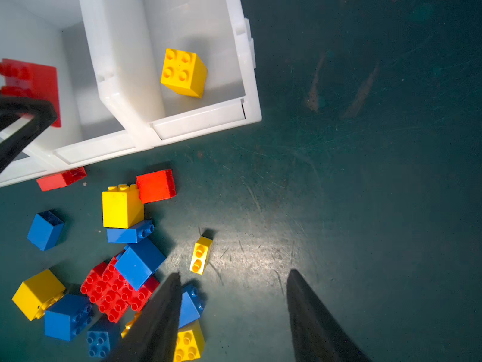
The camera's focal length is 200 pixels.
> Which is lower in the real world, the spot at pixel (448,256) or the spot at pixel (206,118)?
The spot at pixel (448,256)
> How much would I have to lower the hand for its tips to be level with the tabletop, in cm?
Approx. 14.2 cm
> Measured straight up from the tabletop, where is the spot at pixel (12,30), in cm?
Approx. 6.1 cm
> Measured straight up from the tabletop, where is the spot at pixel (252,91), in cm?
Approx. 5.5 cm
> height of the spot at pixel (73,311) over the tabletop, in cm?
Approx. 2.3 cm
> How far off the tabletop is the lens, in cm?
Approx. 23.2 cm
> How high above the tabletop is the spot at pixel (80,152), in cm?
Approx. 4.0 cm
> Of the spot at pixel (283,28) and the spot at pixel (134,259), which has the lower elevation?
The spot at pixel (283,28)
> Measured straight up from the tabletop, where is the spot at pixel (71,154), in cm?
Approx. 3.9 cm
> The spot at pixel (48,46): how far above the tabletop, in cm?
Approx. 2.6 cm
